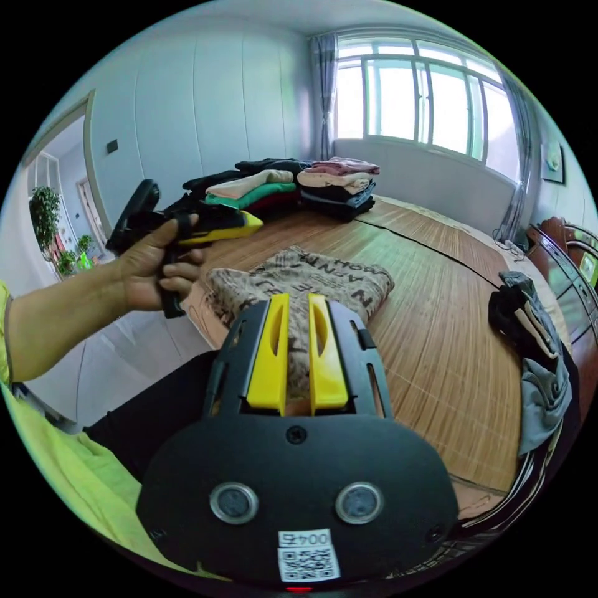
* **additional distance pixel (342, 152) beyond pixel (380, 338):** 174.1 cm
* **additional distance pixel (250, 249) beyond pixel (436, 417):** 47.2 cm
* **additional distance pixel (410, 238) beyond pixel (245, 256):** 12.6 cm
* **pixel (398, 367) camera range:** 32.3 cm
* **Distance (pixel (250, 249), pixel (380, 338)):** 61.0 cm
